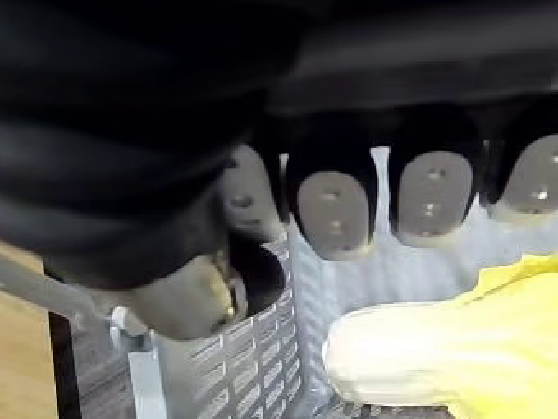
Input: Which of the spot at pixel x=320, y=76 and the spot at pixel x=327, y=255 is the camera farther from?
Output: The spot at pixel x=327, y=255.
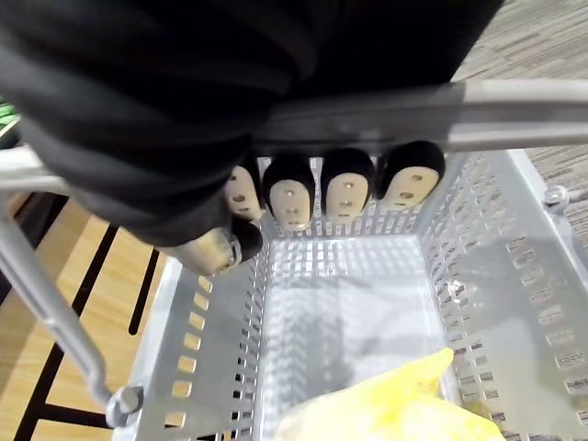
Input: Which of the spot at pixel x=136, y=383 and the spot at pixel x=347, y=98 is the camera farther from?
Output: The spot at pixel x=136, y=383.
